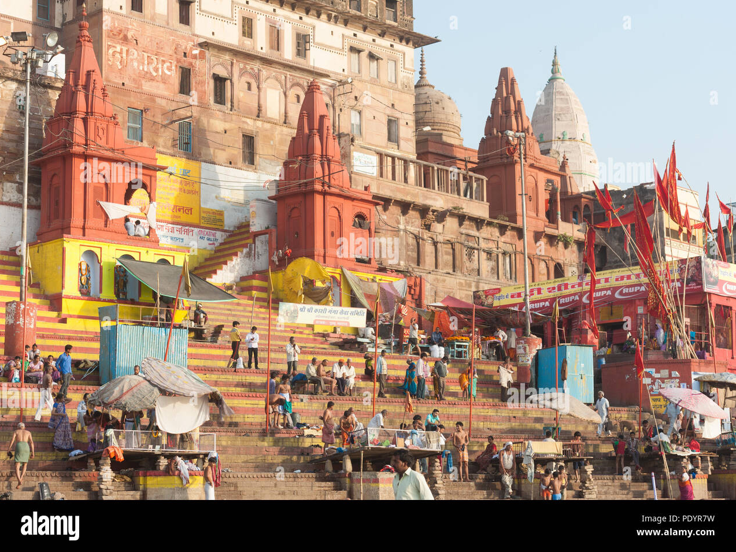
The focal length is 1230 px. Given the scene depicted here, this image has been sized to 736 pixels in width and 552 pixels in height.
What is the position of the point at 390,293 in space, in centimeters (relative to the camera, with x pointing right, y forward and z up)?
(70, 3834, -56)

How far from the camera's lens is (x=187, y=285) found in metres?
29.7

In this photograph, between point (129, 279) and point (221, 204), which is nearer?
point (129, 279)

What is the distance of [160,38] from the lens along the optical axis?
1736 inches

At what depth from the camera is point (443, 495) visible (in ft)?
71.1

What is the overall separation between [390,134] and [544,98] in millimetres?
24944

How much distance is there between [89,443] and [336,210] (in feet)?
68.7

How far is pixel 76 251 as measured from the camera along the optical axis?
3528 cm

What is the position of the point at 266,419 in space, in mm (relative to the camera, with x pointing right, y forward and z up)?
(-2070, 25125, -2917)

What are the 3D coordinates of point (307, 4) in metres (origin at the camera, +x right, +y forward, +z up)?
(-2.42, 49.19, 10.80)

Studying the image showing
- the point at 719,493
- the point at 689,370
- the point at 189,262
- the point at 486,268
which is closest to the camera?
the point at 719,493

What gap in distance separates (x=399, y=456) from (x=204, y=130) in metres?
33.6

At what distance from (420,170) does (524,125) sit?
25.1ft

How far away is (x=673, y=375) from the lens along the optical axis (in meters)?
33.8

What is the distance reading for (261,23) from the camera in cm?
4784

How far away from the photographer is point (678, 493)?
79.7 feet

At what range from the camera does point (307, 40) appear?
4925 centimetres

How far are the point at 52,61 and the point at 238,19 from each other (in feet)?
28.6

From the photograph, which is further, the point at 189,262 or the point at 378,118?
the point at 378,118

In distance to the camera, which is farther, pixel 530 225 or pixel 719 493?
pixel 530 225

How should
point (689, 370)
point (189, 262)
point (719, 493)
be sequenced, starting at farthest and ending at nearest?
point (189, 262)
point (689, 370)
point (719, 493)

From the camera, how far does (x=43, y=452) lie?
846 inches

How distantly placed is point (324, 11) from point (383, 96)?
4279 millimetres
